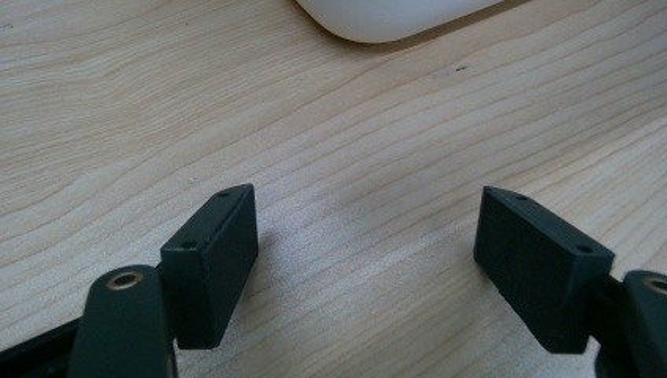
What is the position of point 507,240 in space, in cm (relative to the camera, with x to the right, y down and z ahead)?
(3.9, 1.1, 7.6)

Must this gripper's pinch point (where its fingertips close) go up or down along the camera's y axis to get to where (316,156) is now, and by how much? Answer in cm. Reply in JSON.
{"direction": "up", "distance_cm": 1.9}

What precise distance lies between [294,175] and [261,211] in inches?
0.68

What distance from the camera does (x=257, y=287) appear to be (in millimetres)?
102

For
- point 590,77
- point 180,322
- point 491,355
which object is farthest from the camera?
point 590,77

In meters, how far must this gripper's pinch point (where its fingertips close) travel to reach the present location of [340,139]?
0.031

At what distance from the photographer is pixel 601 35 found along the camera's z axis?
0.516 feet

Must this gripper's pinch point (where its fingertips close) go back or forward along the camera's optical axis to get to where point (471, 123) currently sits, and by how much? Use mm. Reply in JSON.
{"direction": "forward", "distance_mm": 18}

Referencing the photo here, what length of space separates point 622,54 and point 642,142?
50 mm

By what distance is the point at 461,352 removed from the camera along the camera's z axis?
93 millimetres

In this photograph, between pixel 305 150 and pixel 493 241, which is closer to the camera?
pixel 493 241

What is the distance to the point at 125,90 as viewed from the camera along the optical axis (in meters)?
0.139

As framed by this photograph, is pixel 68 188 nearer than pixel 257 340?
No

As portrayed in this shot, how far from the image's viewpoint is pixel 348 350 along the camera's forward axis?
0.094m

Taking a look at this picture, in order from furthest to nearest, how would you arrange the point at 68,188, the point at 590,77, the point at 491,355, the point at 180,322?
1. the point at 590,77
2. the point at 68,188
3. the point at 491,355
4. the point at 180,322

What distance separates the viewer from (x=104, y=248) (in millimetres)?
107

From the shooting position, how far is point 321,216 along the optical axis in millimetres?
113

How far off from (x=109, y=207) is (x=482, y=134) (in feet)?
0.444

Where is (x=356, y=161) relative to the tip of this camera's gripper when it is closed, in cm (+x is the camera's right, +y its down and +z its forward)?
(-0.1, -1.8, 1.0)

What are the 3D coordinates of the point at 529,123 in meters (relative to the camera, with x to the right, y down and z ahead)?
(0.076, -0.026, 0.132)

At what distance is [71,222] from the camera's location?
11.1 cm

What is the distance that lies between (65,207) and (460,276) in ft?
0.430

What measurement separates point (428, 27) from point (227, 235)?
123 millimetres

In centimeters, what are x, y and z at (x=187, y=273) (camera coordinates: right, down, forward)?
(-2.8, 1.6, 6.5)

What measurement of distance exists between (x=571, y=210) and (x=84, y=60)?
0.662 ft

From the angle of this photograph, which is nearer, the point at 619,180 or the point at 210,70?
the point at 619,180

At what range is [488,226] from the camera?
0.085m
